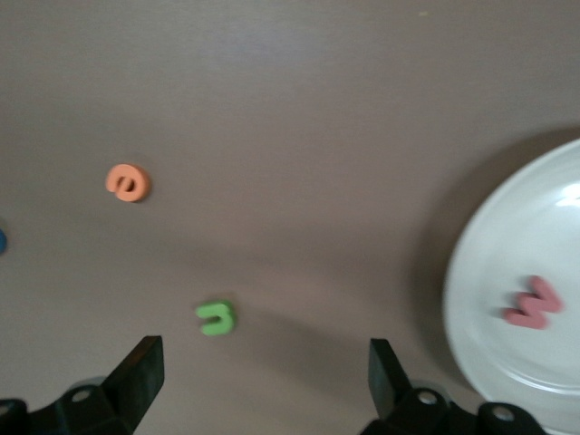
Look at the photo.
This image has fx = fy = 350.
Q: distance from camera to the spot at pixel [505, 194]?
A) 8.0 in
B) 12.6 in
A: A
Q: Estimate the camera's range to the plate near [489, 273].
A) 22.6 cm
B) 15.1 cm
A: A
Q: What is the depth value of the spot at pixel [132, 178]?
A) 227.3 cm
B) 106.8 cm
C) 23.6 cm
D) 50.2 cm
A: C
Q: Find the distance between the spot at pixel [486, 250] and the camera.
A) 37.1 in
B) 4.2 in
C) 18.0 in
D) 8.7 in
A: D
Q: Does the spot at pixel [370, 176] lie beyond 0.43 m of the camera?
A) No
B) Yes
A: A
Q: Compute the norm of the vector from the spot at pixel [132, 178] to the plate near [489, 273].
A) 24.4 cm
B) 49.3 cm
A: A
